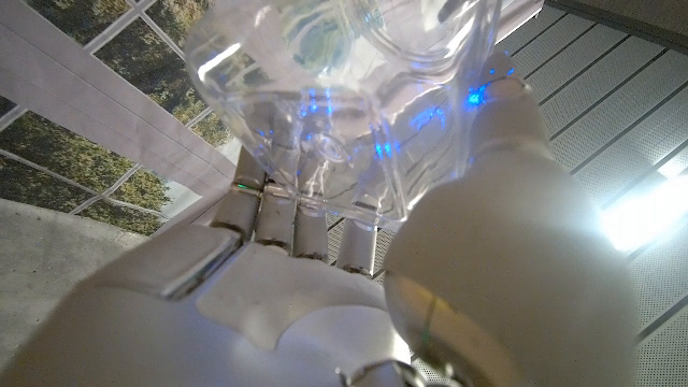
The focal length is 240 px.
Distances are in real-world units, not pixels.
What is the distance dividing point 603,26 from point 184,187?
2378 millimetres

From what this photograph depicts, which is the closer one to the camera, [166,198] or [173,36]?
[173,36]

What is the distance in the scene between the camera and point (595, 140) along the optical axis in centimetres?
121.3

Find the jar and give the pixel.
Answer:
(334,97)

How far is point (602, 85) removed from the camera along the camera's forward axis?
132.0 cm

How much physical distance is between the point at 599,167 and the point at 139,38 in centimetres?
175.4

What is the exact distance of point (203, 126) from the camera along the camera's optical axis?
2.023ft

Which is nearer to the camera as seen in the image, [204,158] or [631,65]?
[204,158]

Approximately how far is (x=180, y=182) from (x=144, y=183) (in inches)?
3.10

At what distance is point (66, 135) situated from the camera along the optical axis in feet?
1.627

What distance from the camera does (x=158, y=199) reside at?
70.0 cm

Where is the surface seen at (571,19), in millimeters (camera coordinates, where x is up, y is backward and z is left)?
(1098, -1569, -1455)

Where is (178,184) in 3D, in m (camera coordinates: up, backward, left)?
(0.048, -0.699, 0.492)

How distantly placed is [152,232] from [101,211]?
0.148 m

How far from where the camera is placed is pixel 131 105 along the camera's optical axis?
0.516m

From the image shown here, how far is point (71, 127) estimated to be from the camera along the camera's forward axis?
491 mm

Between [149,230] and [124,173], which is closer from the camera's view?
[124,173]

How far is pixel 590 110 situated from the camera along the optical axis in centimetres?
128.5
